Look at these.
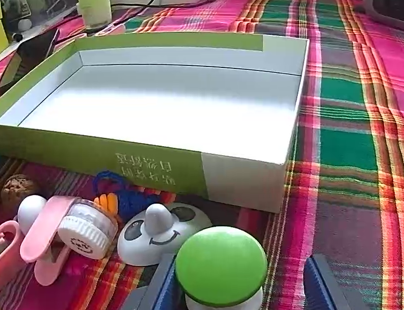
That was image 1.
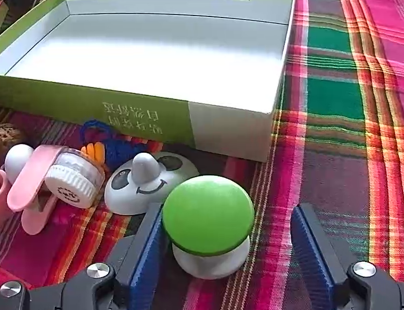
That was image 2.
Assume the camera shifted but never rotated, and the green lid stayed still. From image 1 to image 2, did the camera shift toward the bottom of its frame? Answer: Yes
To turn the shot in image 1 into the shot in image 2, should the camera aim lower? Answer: Yes
